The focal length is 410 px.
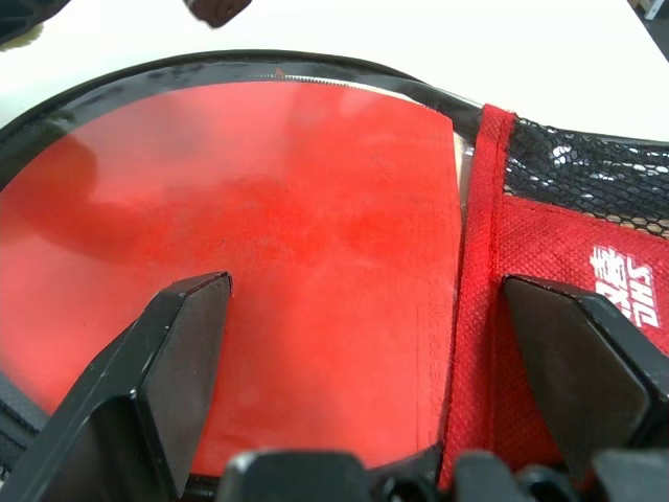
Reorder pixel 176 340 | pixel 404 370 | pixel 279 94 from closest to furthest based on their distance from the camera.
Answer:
pixel 176 340
pixel 404 370
pixel 279 94

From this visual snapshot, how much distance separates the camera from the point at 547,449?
82mm

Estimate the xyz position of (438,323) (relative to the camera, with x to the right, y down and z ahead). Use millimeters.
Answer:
(25, 17, 100)

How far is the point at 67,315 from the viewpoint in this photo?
9.7 centimetres

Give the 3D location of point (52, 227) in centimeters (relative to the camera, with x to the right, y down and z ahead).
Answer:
(-7.9, -0.7, 11.5)

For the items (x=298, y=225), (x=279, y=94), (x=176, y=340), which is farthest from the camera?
(x=279, y=94)

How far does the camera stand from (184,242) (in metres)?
0.114

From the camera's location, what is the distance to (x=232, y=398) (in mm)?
89

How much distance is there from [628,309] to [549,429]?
4.2cm

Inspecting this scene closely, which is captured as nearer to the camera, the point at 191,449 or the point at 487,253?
the point at 191,449

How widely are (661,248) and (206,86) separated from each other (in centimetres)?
16.1

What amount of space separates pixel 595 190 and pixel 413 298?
0.071 meters

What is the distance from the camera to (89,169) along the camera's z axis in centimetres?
13.0

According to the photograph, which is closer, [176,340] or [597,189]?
[176,340]

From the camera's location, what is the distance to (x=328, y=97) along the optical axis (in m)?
0.157

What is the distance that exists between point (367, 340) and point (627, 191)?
0.096 m

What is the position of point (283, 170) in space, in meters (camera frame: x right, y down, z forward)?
(-0.016, -0.027, 0.133)

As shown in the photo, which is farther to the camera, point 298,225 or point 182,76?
point 182,76

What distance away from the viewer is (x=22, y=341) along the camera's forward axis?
0.306 feet

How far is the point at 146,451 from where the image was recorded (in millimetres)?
61

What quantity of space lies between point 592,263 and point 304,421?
0.272ft

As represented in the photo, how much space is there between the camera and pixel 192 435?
0.073 metres

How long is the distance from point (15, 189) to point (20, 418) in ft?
0.243
